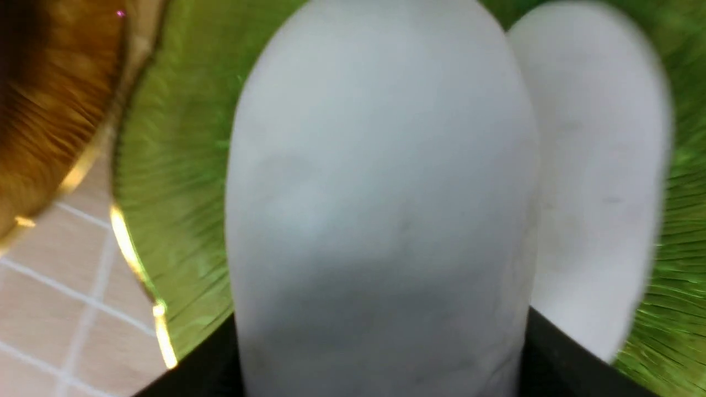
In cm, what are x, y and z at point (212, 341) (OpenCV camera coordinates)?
(-2.9, 2.5, 9.4)

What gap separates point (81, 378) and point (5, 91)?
0.428ft

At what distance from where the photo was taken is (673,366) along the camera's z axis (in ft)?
0.620

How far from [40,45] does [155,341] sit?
133 millimetres

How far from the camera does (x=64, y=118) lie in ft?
0.683

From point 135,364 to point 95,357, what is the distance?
2.0cm

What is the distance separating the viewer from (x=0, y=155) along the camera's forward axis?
8.34 inches

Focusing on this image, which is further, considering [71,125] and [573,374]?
[71,125]

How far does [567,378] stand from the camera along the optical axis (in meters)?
0.080

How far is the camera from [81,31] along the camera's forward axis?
201mm

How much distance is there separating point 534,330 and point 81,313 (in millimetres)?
204

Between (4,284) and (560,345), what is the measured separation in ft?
0.795

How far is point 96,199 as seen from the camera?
21.4 cm

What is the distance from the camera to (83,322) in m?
0.225

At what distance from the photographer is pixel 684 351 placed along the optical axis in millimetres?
188

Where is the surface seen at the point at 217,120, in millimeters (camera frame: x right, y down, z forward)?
(-53, -32, 182)

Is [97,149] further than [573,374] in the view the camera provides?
Yes

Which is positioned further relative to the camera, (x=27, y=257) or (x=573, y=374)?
(x=27, y=257)

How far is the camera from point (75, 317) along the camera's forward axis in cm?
22.5

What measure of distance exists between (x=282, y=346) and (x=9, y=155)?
194mm

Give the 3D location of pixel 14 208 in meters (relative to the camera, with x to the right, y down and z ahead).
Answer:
(-0.151, 0.000, 0.218)
